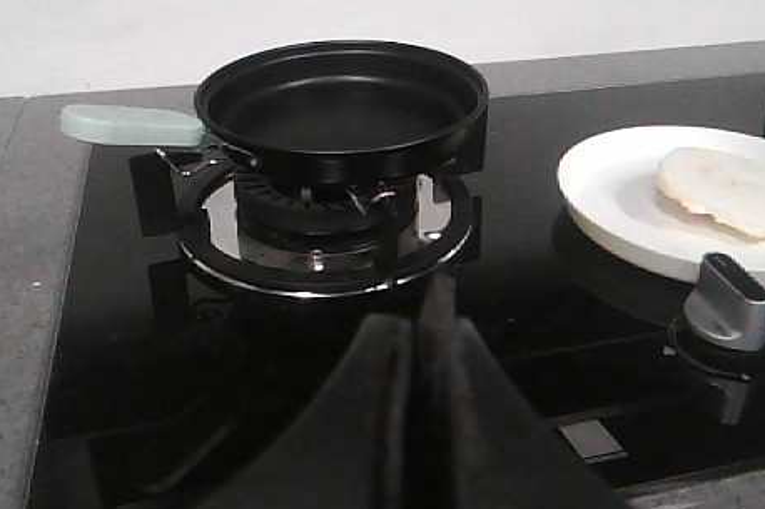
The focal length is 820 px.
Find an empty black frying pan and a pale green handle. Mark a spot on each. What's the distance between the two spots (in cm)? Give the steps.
Empty black frying pan: pixel (343, 110), depth ≈ 50.7 cm
Pale green handle: pixel (124, 124), depth ≈ 37.8 cm
Gap across the image ≈ 8.9 cm
Depth gap = 50.7 - 37.8 = 12.9 cm
Total distance = sqrt(gap across the image^2 + depth gap^2) = sqrt(8.9^2 + 12.9^2) = 15.7 cm
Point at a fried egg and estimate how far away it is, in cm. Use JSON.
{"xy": [734, 194], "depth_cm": 50.2}
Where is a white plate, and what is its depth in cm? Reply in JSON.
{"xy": [610, 184], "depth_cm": 54.3}
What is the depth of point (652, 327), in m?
0.416
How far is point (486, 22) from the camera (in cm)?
78.0
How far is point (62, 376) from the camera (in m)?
0.377
